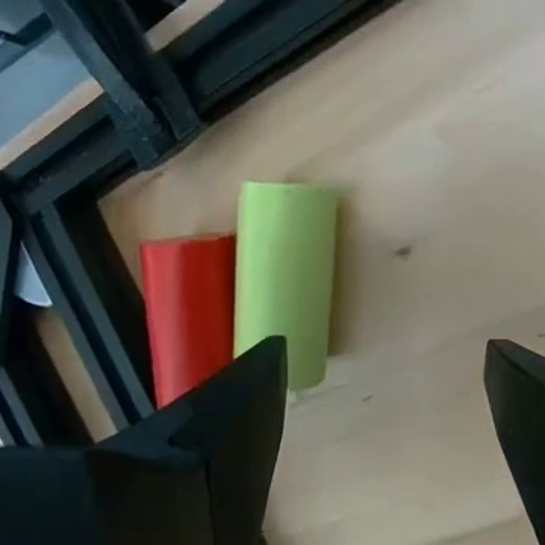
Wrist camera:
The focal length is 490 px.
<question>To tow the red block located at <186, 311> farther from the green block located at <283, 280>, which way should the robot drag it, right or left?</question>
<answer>left</answer>
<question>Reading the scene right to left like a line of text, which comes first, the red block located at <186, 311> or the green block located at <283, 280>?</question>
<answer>the green block</answer>
